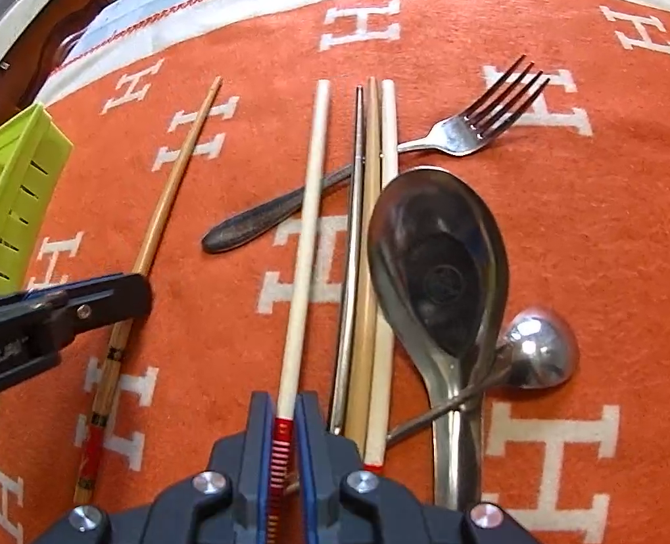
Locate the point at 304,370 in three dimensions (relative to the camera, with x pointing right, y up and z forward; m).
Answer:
(-0.010, -0.034, 0.135)

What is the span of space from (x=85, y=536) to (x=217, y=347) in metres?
0.098

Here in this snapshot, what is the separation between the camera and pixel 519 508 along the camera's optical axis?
9.8 cm

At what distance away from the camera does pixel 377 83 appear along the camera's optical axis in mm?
168

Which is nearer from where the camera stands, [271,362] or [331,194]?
[271,362]

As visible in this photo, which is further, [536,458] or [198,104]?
[198,104]

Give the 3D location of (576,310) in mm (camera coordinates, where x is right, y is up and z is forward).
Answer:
(81, -11, 117)

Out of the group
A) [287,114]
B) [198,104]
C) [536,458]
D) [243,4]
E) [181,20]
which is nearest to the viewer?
[536,458]

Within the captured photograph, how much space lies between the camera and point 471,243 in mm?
108

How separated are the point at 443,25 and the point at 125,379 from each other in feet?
0.782

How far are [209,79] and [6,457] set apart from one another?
26.3cm

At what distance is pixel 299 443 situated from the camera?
94 mm

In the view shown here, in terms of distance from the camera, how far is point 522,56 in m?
0.160

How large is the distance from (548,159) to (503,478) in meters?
0.116

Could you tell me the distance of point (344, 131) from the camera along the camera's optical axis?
17.1 cm

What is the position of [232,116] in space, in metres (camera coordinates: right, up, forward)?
(-0.052, 0.083, 0.197)

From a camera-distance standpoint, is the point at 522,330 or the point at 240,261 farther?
the point at 240,261

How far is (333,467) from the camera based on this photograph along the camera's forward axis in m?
0.084

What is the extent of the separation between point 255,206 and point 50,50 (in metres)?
0.555

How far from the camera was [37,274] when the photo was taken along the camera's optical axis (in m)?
0.202

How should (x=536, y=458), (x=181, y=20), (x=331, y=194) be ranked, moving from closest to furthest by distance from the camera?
(x=536, y=458) → (x=331, y=194) → (x=181, y=20)

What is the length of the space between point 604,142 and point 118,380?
23.5cm

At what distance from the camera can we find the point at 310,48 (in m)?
0.202
